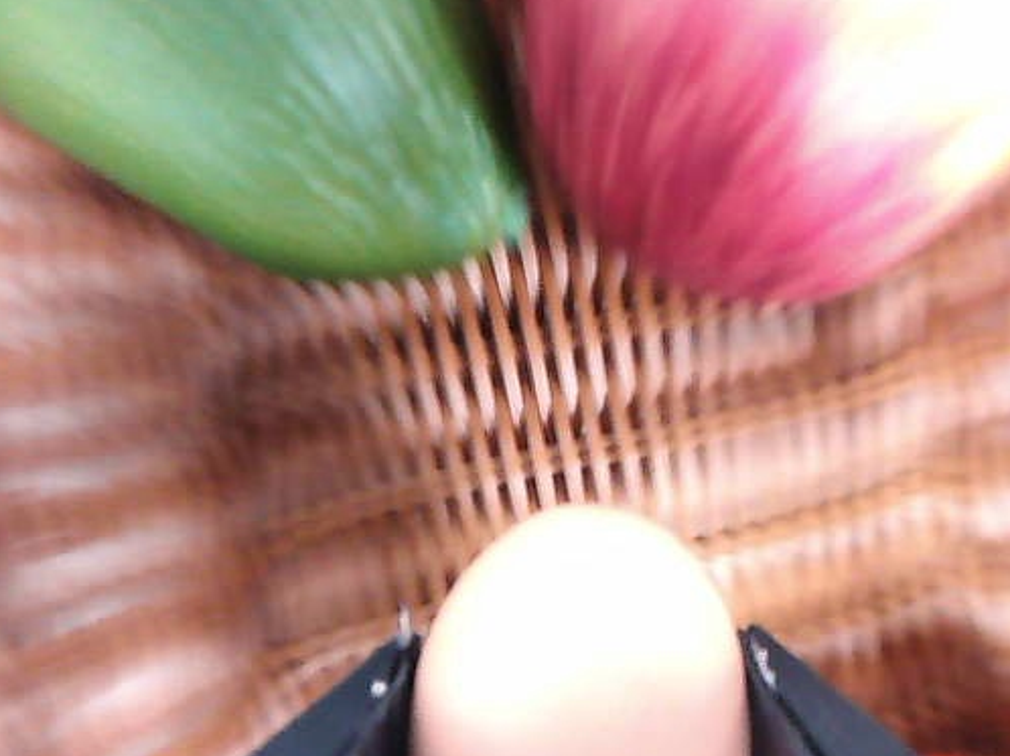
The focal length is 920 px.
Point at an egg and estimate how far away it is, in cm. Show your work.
Location: (581, 714)
Endpoints: (414, 716), (747, 716)
Size in the image = 747 - 414 = 333 px
Actual size ≈ 4.0 cm
Distance = focal length × actual size / size in the image = 920 × 4.0 / 333 = 11.1 cm
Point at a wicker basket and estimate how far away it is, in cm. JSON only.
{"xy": [197, 465], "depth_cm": 16.7}
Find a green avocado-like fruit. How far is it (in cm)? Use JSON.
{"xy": [301, 104], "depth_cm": 12.8}
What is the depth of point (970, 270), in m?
0.17
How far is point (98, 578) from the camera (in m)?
0.14
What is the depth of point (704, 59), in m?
0.11
